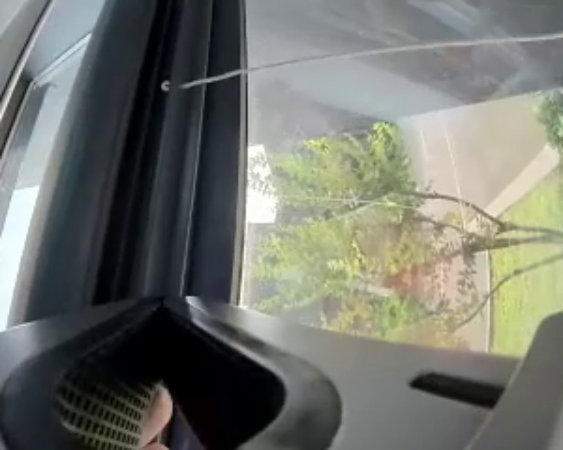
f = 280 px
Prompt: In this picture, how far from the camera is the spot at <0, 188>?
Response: ~46.1 centimetres.

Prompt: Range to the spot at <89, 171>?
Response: ~11.2 centimetres.

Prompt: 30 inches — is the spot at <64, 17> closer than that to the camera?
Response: Yes.

